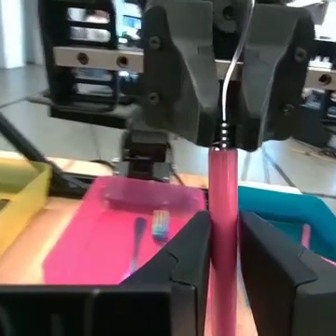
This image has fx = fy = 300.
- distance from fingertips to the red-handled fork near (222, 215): 1.2 cm.
